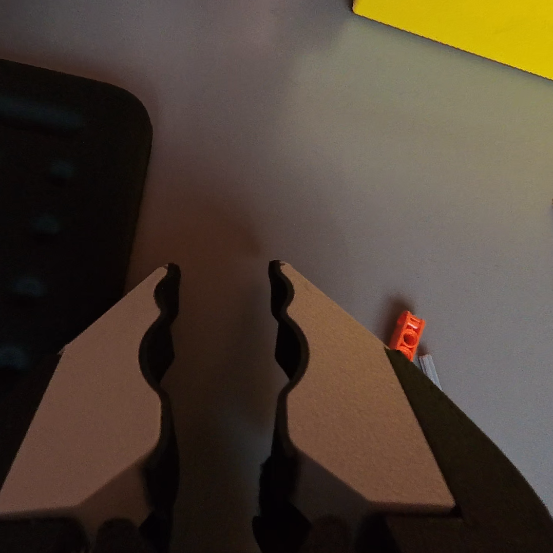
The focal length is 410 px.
Prompt: Please report the distance between the lens and the bare grey table near 244,76.
Response: 20.0 centimetres

Prompt: Please determine how far apart the bare grey table near 244,76 and point 456,358 are.
Response: 15.7 centimetres

Prompt: which is nearer, point 207,389 or point 154,318
Response: point 154,318

